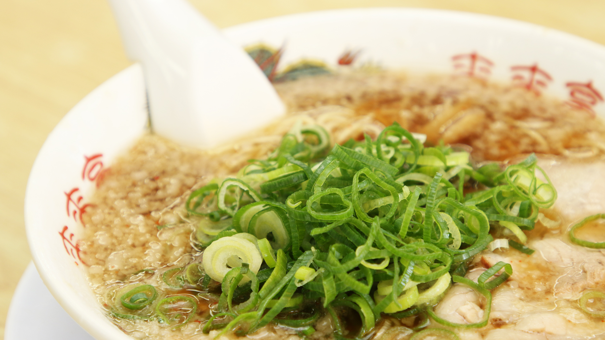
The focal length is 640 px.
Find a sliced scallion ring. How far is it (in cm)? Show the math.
Location: (230, 257)
Edges: (202, 261), (259, 253)
Span in the image = √((259 − 202)² + (261 − 253)²) = 58 px
Physical span ≈ 1.5 cm
Distance = focal length × physical span / span in the image = 640 × 1.5 / 58 = 16.6 cm
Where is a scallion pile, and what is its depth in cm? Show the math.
Location: (353, 229)
Edges: (126, 296), (556, 196)
Span in the image = √((556 − 126)² + (296 − 196)²) = 441 px
Physical span ≈ 11.3 cm
Distance = focal length × physical span / span in the image = 640 × 11.3 / 441 = 16.4 cm
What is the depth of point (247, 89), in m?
0.23
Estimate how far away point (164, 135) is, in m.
0.23
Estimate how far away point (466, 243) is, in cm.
17.2
